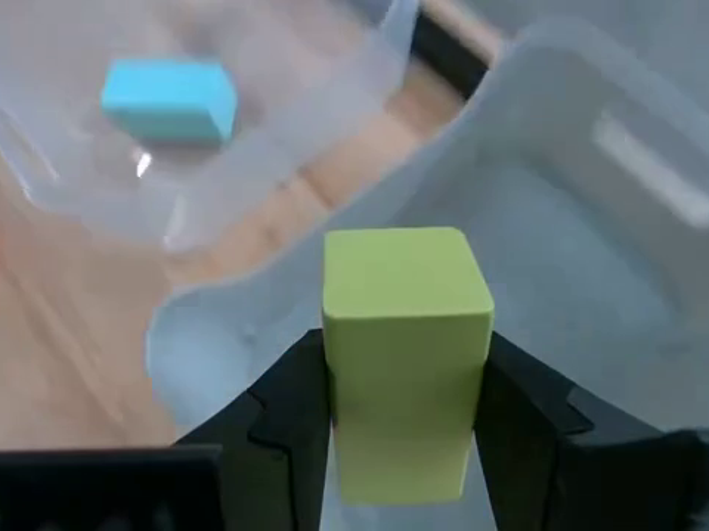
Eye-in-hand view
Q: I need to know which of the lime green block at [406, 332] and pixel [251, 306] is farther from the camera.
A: Pixel [251, 306].
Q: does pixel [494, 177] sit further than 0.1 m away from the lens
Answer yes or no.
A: Yes.
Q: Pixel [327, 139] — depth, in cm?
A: Approx. 26.1 cm.
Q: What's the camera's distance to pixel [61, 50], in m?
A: Approx. 0.310 m.
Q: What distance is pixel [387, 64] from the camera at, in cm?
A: Approx. 25.1 cm.
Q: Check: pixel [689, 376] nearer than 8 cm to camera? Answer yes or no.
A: No.
